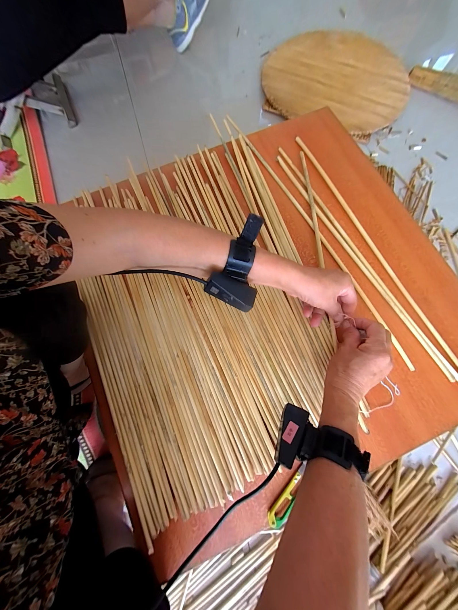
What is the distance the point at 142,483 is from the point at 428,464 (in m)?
0.691

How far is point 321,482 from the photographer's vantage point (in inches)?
8.19

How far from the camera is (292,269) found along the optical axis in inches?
11.38

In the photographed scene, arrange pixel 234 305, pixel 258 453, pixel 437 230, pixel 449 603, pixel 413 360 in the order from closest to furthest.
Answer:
pixel 234 305 < pixel 258 453 < pixel 413 360 < pixel 449 603 < pixel 437 230

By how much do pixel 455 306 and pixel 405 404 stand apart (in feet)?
0.693

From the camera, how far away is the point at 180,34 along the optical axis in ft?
2.691

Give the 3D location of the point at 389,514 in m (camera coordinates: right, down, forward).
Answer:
(0.384, 0.503, 0.483)

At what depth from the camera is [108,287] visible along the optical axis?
0.392 metres

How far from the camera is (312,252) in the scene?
0.408 meters

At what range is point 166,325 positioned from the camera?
1.231ft

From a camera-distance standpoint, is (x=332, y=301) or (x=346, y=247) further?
(x=346, y=247)

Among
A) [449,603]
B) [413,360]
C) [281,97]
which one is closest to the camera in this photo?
[413,360]

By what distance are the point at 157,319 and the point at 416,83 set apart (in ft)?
4.437

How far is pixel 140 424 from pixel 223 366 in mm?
166

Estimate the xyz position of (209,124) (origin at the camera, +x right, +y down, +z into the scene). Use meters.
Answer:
(-0.100, -0.931, 1.039)

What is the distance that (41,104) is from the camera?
0.731 m

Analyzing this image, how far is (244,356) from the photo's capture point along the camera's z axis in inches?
13.98

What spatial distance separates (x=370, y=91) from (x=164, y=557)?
1.474 meters

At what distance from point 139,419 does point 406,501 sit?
0.681 metres

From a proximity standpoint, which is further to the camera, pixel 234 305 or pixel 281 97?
pixel 281 97

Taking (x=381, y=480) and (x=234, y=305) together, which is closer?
(x=234, y=305)

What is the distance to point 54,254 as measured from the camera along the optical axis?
191 millimetres

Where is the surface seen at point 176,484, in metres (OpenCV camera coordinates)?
(-0.082, 0.283, 0.317)
